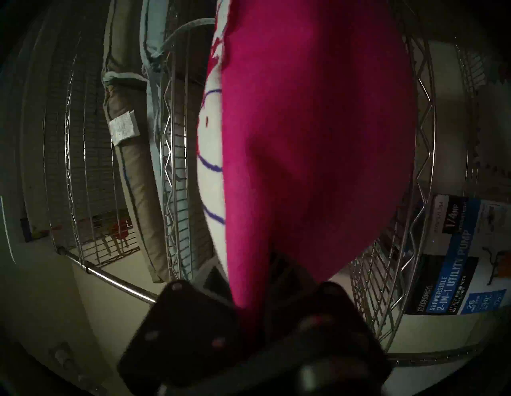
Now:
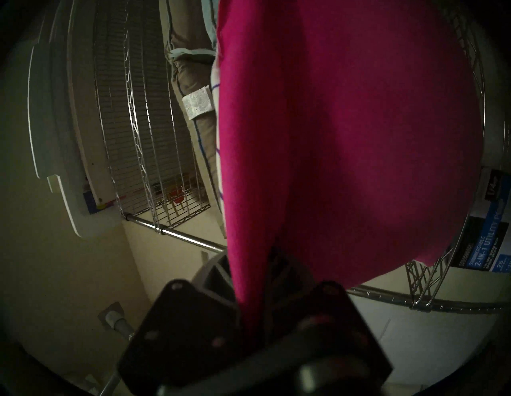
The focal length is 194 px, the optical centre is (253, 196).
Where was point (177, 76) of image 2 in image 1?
[108, 100]
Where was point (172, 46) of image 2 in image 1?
[107, 71]
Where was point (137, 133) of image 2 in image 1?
[68, 159]
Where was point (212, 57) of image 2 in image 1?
[146, 84]
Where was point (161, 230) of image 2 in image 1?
[87, 268]
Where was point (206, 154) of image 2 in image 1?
[130, 184]
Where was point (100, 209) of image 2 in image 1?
[35, 238]
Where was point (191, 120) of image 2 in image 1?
[116, 146]
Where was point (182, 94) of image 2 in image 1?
[110, 119]
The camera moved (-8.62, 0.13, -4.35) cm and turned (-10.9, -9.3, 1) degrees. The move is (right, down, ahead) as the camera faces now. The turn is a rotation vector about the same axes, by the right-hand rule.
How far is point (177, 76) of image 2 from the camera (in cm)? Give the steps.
In image 1: (108, 100)
Lens distortion: too large to triangulate
Depth ≈ 41.2 cm
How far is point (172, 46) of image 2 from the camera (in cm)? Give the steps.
In image 1: (107, 71)
Lens distortion: too large to triangulate
Depth ≈ 38.2 cm
